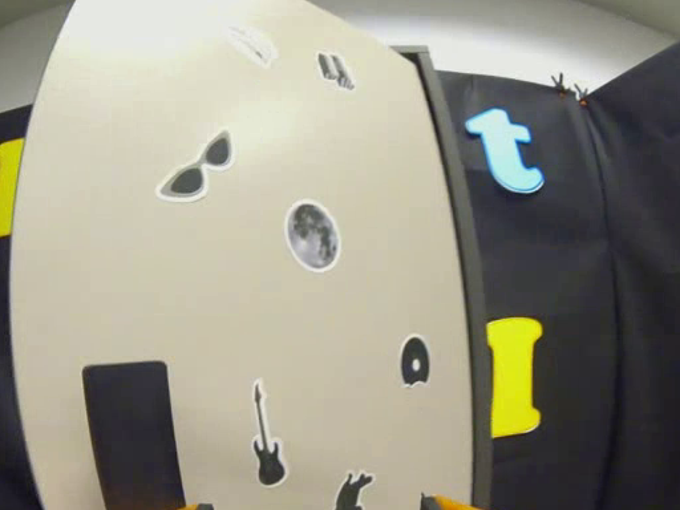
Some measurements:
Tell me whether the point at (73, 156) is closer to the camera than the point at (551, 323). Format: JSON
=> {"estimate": true}
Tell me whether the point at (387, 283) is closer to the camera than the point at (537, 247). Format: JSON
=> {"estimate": true}
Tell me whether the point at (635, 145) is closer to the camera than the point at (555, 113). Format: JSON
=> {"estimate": true}
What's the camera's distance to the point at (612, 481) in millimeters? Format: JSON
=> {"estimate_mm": 877}
